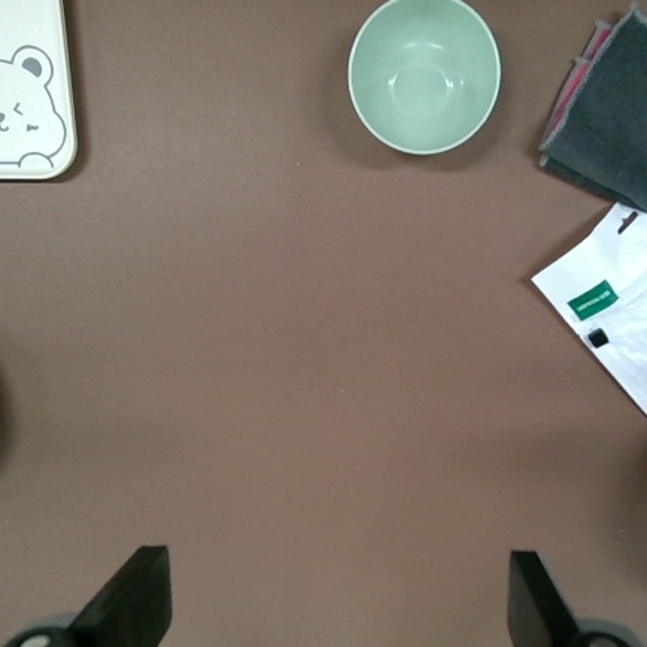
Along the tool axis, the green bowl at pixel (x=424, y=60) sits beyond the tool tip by 35.3 cm.
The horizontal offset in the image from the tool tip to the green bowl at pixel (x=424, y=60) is 4.9 cm right.
